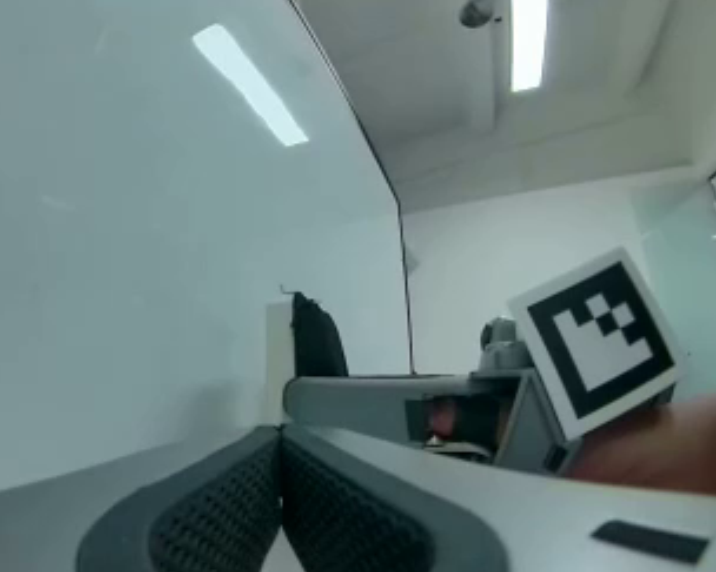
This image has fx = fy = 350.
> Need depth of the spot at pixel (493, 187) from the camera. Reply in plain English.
The spot at pixel (493, 187) has a depth from the camera of 369.1 centimeters.
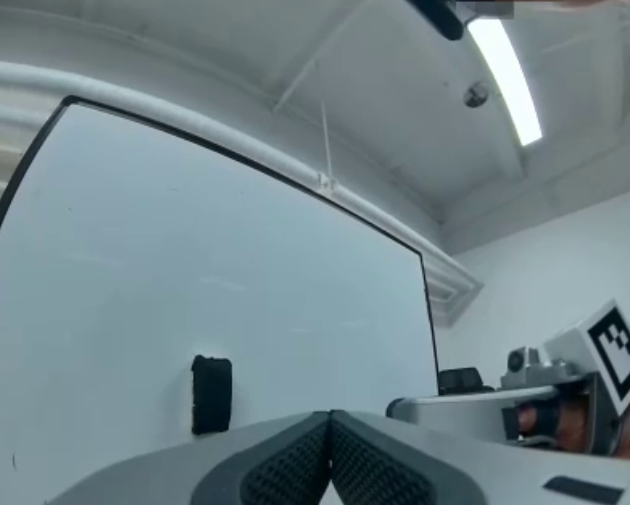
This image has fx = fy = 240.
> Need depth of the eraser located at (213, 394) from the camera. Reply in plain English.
The eraser located at (213, 394) has a depth from the camera of 30.1 centimeters.
